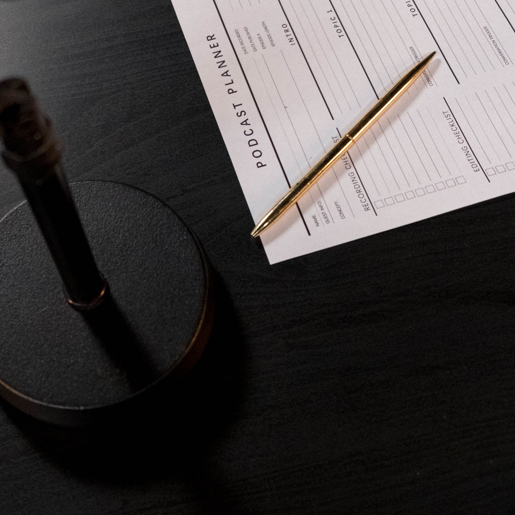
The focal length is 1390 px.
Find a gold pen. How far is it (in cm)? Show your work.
Location: (340, 146)
Opposite edges: (251, 235), (433, 51)
Apparent size = sqrt((433 - 251)^2 + (235 - 51)^2) = 259 px
Actual size: about 12.8 cm
Distance from the camera = focal length * actual size / apparent size = 1390 * 12.8 / 259 = 68.7 cm
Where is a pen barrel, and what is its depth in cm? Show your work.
Location: (305, 183)
Opposite edges: (251, 234), (350, 137)
Apparent size = sqrt((350 - 251)^2 + (234 - 137)^2) = 139 px
Actual size: about 6.8 cm
Distance from the camera = focal length * actual size / apparent size = 1390 * 6.8 / 139 = 68.0 cm
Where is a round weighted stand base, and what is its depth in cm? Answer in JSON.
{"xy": [97, 337], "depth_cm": 63.3}
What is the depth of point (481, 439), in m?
0.62
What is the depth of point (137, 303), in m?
0.64
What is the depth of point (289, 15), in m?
0.75
